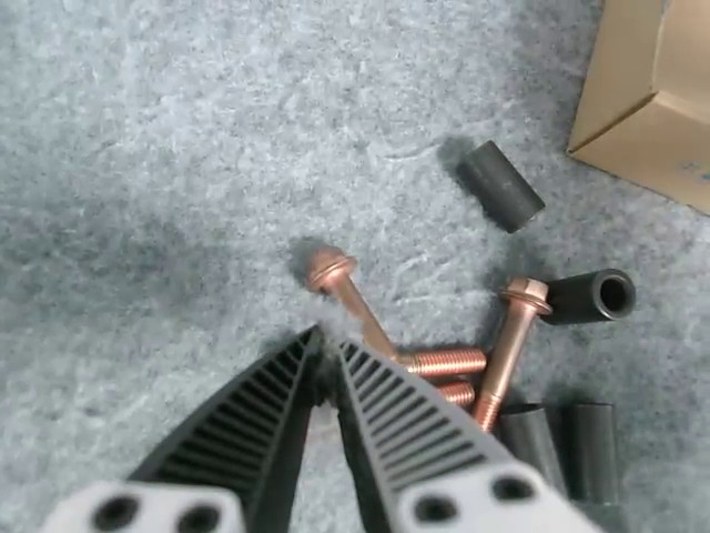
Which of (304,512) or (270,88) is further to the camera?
(270,88)

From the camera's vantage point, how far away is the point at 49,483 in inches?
6.28

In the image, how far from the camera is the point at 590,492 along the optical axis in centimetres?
17.4

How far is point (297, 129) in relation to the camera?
0.19 meters

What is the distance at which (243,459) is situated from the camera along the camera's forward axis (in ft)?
0.29

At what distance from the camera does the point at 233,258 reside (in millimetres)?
181

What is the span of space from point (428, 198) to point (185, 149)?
9.3 cm

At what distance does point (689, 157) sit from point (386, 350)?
0.13 m

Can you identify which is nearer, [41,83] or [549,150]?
[41,83]

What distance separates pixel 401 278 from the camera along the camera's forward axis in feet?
0.62

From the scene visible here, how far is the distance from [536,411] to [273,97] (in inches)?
5.93

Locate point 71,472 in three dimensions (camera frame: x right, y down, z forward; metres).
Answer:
(-0.090, 0.066, 0.161)

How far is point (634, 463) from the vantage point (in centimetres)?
18.7

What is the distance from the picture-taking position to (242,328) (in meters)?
0.18

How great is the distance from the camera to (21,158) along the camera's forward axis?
177mm

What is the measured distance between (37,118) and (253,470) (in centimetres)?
16.0

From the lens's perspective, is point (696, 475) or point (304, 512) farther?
point (696, 475)

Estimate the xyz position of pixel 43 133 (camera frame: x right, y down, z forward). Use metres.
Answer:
(-0.110, -0.047, 0.179)

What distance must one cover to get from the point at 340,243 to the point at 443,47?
9.5cm

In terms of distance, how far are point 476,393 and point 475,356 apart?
0.01m

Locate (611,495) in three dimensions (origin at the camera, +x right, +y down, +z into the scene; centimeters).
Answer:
(8.9, 7.9, 17.3)
